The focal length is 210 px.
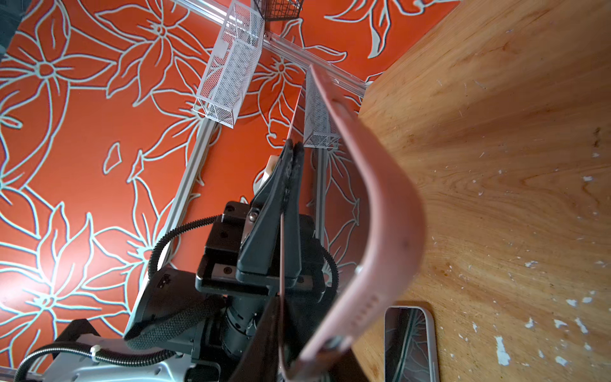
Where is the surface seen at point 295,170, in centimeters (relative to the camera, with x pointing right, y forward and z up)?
(-0.2, 13.1, 0.8)

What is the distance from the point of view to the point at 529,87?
231mm

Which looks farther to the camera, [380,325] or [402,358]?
[380,325]

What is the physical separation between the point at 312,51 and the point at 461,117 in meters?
0.53

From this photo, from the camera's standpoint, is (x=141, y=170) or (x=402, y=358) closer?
(x=402, y=358)

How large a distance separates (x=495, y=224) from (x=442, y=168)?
10.6cm

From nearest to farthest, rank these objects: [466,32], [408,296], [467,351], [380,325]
[467,351] < [408,296] < [380,325] < [466,32]

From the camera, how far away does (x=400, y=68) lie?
1.738ft

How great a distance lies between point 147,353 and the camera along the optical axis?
229 mm

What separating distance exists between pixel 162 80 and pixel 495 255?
79.5cm

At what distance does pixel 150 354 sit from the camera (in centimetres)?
22.7

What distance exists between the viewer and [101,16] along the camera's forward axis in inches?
23.23

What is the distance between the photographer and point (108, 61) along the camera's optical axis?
58.9 centimetres

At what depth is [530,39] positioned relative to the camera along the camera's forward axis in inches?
9.70

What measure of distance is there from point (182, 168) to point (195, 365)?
0.51 m

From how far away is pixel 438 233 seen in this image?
27.8 centimetres

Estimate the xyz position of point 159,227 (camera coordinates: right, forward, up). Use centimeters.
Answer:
(-38.9, 59.8, -11.0)
